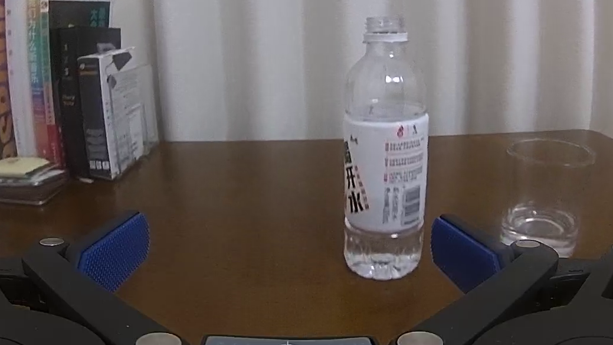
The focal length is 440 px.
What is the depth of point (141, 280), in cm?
30.3
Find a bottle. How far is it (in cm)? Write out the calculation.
Location: (384, 90)
Edges: (344, 148), (427, 148)
Size in the image = 427 - 344 = 83 px
Real size ≈ 5.4 cm
Depth = focal length * real size / size in the image = 440 * 5.4 / 83 = 28.6 cm
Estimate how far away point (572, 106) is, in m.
0.65
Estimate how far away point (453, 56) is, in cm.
68.1
